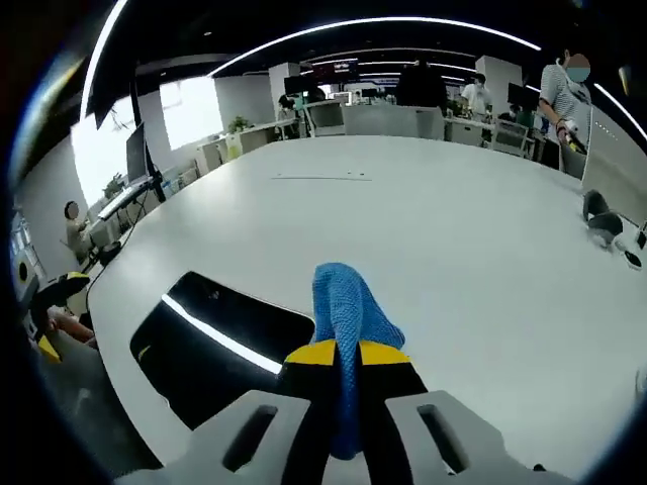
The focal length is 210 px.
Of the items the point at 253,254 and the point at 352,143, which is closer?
the point at 253,254

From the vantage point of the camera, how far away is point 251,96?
186.44 inches

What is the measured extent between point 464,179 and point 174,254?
0.664 metres

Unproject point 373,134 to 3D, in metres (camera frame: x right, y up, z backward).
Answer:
(0.219, 0.649, -1.119)

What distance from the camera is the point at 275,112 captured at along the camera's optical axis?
18.193 feet

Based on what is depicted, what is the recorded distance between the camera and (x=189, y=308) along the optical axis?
0.212m

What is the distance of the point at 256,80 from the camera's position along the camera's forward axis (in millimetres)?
4663

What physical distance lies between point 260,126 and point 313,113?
86.48 inches

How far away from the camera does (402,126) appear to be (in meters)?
1.089

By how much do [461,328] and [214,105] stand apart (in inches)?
241.20

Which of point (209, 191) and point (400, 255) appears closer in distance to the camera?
point (400, 255)

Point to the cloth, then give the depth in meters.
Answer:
(344, 298), 0.120 meters

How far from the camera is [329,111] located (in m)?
1.834

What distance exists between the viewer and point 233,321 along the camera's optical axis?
0.643 feet

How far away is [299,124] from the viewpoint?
397.9 cm

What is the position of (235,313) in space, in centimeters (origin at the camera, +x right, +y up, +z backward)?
(-10.9, -7.3, -20.4)

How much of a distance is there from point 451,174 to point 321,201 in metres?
0.347

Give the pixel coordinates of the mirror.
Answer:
(212, 349)

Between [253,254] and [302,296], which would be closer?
[302,296]
